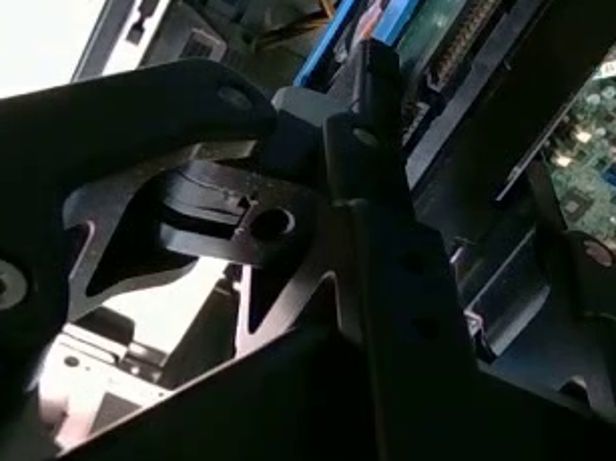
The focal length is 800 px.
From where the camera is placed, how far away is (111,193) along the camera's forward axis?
0.309ft

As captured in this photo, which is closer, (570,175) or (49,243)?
(49,243)

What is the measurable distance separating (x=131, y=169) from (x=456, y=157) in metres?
0.07

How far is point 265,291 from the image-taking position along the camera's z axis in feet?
0.38

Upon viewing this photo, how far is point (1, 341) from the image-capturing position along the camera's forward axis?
0.07 meters

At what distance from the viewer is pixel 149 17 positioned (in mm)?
324

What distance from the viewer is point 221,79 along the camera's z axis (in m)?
0.12

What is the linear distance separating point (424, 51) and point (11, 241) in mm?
89

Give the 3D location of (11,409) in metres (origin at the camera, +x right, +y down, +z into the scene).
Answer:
(-0.026, 0.016, 0.073)

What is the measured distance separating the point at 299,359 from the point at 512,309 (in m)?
0.06

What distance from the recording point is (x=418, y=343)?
0.08m

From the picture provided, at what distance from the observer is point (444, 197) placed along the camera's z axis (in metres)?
0.14

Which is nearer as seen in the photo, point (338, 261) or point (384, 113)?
point (338, 261)

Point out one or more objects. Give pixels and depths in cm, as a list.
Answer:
- disk [462,1]: 13.7 cm

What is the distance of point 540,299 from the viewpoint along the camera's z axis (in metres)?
0.13

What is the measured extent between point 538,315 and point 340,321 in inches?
1.95

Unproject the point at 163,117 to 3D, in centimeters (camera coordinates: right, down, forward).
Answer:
(-1.8, -1.4, 10.2)

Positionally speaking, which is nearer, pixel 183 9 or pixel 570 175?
pixel 183 9
